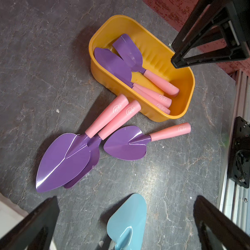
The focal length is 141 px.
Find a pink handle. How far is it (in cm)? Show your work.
Location: (105, 115)
Opposite edges: (87, 135), (125, 97)
Span in pixels = √((125 - 87)² + (135 - 97)²) = 54 px
Actual span ≈ 10.1 cm
Distance from the camera = focal length × actual span / span in pixels = 141 × 10.1 / 54 = 26.4 cm
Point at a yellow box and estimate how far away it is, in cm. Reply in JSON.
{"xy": [97, 73], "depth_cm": 29.2}
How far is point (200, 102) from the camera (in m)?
0.429
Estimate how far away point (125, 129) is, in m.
0.312
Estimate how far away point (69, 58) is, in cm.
32.1
